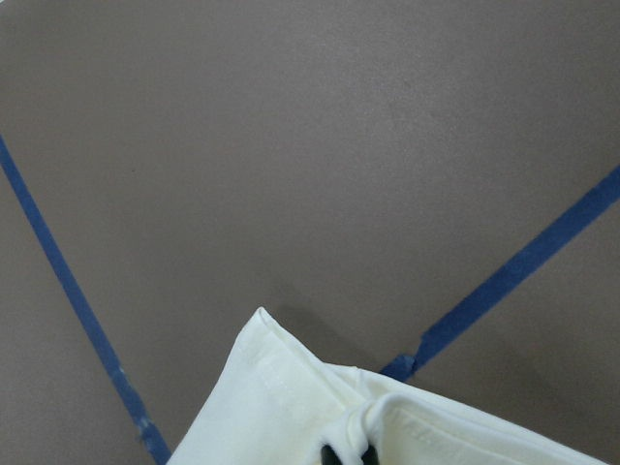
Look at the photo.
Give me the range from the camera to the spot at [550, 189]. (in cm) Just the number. 19.2
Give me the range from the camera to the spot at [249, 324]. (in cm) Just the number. 21.9
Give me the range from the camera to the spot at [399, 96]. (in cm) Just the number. 22.6
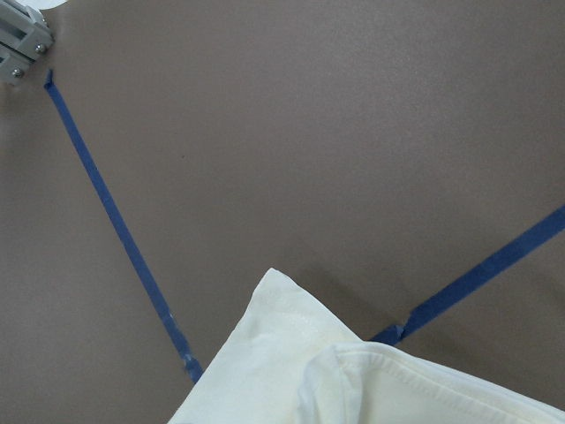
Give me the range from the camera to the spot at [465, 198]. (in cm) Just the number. 23.1
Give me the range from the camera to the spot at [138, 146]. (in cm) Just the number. 32.7
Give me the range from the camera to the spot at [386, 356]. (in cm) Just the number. 21.0
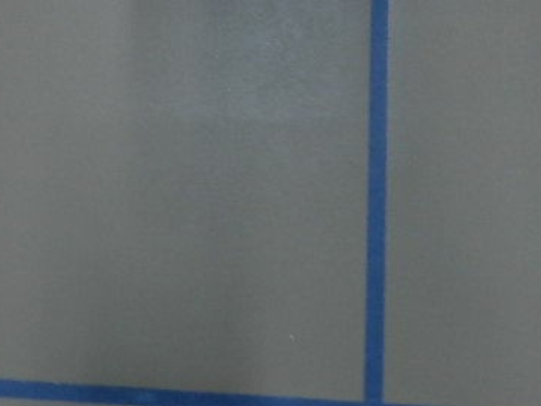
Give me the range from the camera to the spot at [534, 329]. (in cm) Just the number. 38.0
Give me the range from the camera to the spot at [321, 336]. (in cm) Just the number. 37.7
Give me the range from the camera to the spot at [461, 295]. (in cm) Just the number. 38.3
